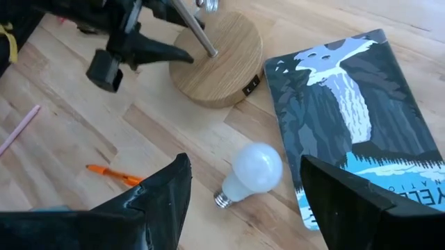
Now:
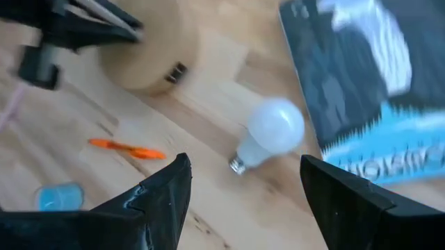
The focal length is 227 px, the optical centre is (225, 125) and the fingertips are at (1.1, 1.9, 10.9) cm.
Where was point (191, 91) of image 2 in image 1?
[185, 129]
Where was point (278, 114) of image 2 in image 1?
[258, 156]
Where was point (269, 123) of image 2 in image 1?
[250, 163]
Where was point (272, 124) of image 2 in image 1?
[255, 165]
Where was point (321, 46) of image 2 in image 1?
[298, 100]
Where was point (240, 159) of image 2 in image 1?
[224, 194]
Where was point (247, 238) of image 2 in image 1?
out of view
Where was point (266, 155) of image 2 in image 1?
[248, 192]
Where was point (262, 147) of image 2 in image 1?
[245, 185]
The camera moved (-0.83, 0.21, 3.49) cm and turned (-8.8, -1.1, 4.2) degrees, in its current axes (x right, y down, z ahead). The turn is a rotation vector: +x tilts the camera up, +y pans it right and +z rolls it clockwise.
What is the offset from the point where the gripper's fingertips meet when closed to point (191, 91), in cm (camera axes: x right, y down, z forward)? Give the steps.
Same point in image 1: (185, 129)
Lens distortion: small
With the camera's turn undone = (185, 129) rotated by (8.8, 1.1, -4.2) degrees = (188, 97)
Parallax in y = 97 - 91 = 6 px, too small to triangulate
Depth ≈ 28.7 cm
Right of the camera = (x - centre x) * depth / focal length = (191 - 225) * 28.7 / 227 = -4.3 cm
Down from the camera = (y - centre y) * depth / focal length = (91 - 125) * 28.7 / 227 = -4.3 cm
From the fingertips = (right, down, depth) - fingertips = (-4.3, -4.3, 28.7) - (1.1, 1.9, 10.9) = (-5.4, -6.2, 17.8) cm
Between the fingers? no
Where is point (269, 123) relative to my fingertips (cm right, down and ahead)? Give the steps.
Same point in image 1: (250, 163)
Lens distortion: small
With the camera's turn undone = (250, 163) rotated by (8.8, 1.1, -4.2) degrees = (255, 126)
Parallax in x = 255 - 269 = -14 px
Pixels from centre = 255 - 225 = 30 px
Depth = (focal length * move right - pixels from centre * move ahead) / parallax = (227 * (-0.83) - 30 * 3.49) / (-14) = (-188.41 - 104.7) / (-14) = -293.11 / (-14) = 20.9 cm
Right of the camera = (x - centre x) * depth / focal length = (269 - 225) * 20.9 / 227 = 4.1 cm
Down from the camera = (y - centre y) * depth / focal length = (123 - 125) * 20.9 / 227 = -0.2 cm
From the fingertips = (right, down, depth) - fingertips = (4.1, -0.2, 20.9) - (1.1, 1.9, 10.9) = (3.0, -2.1, 10.0) cm
Between the fingers? no
